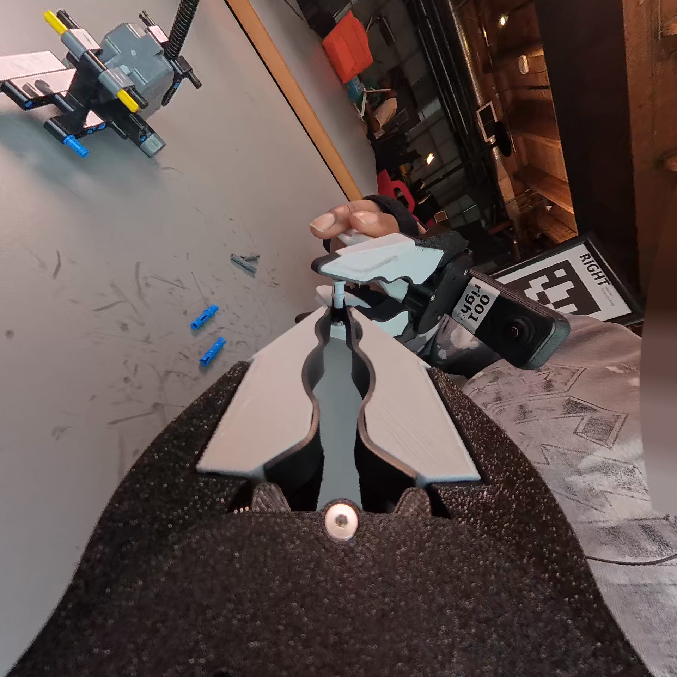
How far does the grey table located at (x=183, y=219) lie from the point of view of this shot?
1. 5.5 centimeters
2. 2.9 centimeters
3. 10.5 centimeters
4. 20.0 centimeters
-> 4.
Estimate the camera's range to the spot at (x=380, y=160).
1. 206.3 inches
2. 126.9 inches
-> 2.
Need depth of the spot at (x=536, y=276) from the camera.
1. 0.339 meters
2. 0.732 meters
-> 2.
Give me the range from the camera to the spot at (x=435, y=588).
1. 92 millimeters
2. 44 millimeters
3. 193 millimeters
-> 2.
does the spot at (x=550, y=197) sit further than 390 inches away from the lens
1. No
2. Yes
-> 1.
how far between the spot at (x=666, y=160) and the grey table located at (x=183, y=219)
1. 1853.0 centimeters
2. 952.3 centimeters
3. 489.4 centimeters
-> 3.
